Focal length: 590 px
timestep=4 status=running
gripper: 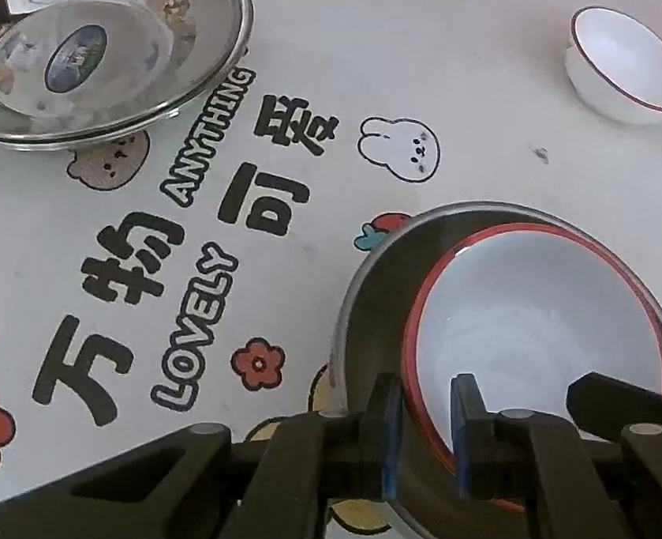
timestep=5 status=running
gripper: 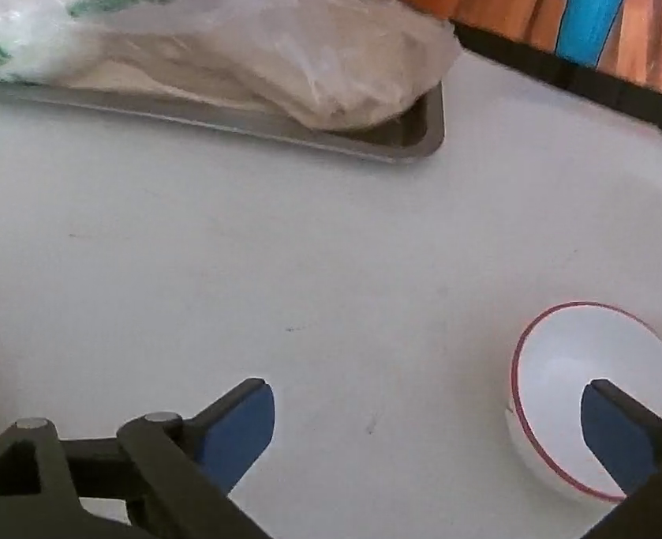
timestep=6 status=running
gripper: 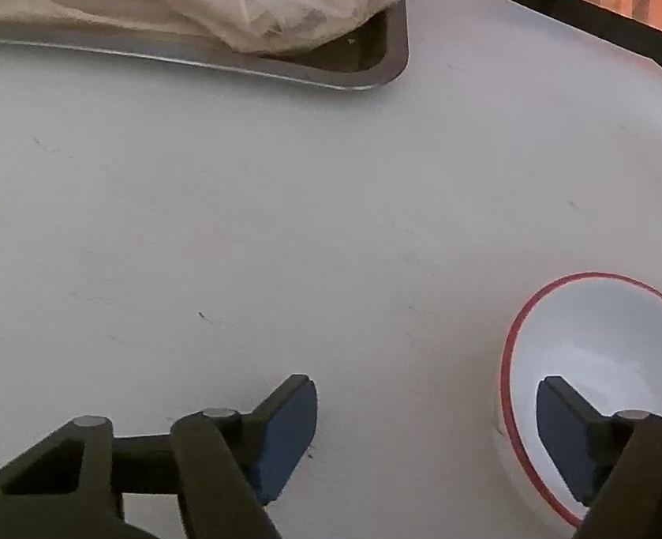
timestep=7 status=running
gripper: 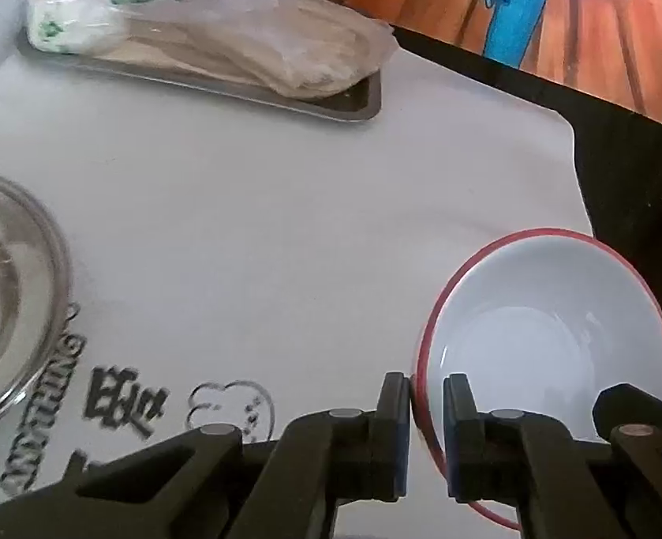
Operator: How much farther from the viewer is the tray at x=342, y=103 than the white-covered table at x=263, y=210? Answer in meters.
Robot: Approx. 0.088m
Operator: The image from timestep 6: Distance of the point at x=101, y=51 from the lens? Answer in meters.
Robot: Approx. 0.248m
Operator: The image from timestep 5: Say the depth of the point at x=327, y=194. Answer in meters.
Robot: Approx. 0.308m
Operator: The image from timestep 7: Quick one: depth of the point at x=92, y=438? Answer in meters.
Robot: Approx. 0.241m
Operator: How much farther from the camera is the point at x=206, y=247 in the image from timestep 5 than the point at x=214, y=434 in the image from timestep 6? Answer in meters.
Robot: 0.177m
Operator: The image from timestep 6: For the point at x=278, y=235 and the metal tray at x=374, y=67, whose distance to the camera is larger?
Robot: The metal tray at x=374, y=67
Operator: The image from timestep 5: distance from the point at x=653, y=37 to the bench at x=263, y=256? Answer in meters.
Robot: Approx. 0.656m
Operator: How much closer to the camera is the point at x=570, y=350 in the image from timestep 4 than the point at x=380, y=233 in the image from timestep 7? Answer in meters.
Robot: 0.201m
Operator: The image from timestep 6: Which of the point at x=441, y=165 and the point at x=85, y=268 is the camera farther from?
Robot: The point at x=441, y=165
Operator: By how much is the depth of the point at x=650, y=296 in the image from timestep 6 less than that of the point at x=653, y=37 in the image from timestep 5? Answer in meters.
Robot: 0.477m
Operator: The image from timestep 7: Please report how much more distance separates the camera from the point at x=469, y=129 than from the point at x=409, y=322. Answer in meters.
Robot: Approx. 0.165m
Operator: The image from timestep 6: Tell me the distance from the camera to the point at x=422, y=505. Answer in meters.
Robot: Approx. 0.162m
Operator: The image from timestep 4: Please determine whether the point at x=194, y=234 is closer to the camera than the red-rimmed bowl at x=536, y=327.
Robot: No
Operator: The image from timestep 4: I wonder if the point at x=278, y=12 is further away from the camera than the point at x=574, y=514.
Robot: Yes
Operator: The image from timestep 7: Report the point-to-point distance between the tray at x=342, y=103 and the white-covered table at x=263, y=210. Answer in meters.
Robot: Approx. 0.138m
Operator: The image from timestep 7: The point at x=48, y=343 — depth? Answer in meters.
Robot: Approx. 0.230m
